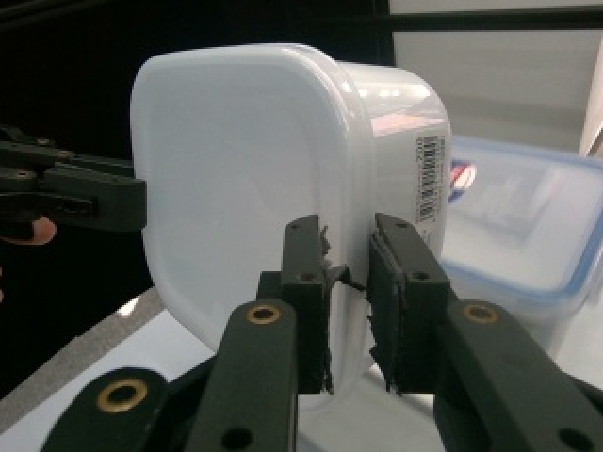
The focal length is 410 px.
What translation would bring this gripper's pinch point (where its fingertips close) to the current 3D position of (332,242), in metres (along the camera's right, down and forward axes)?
(-0.003, -0.002, 0.001)

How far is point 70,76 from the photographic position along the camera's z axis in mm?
1056

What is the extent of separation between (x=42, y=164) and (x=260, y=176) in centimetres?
12.6

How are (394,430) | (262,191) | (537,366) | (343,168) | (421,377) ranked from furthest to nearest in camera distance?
(394,430) → (262,191) → (343,168) → (421,377) → (537,366)

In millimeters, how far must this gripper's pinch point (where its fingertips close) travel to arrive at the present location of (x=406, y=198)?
34

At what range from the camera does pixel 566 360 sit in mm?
408

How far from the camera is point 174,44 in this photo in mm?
1215

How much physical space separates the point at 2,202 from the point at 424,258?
0.159 m

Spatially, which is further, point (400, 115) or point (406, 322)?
point (400, 115)

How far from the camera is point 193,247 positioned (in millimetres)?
184

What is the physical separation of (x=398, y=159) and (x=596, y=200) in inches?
6.12

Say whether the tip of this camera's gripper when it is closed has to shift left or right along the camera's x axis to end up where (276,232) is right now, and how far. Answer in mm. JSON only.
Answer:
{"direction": "left", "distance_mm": 20}

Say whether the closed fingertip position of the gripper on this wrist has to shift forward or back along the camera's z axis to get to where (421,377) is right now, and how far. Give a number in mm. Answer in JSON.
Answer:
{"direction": "back", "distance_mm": 34}

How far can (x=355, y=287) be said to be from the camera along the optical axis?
0.111 metres

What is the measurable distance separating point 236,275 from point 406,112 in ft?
0.304

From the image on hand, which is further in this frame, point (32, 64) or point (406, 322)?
point (32, 64)

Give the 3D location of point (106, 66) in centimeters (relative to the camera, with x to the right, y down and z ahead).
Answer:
(-52.5, -43.0, 110.9)

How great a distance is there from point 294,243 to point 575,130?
1718mm

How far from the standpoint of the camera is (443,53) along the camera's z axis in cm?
162.6

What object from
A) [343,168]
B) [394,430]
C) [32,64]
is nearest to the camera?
[343,168]

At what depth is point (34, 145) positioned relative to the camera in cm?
20.4

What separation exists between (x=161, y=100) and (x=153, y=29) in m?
1.168

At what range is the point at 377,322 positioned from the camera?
0.089 m

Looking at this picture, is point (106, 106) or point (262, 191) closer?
point (262, 191)

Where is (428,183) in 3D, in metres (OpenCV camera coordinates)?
(0.045, -0.015, 0.143)

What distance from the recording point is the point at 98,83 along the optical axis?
1108 mm

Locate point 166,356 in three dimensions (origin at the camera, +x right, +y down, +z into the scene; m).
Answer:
(-0.172, 0.168, 0.528)
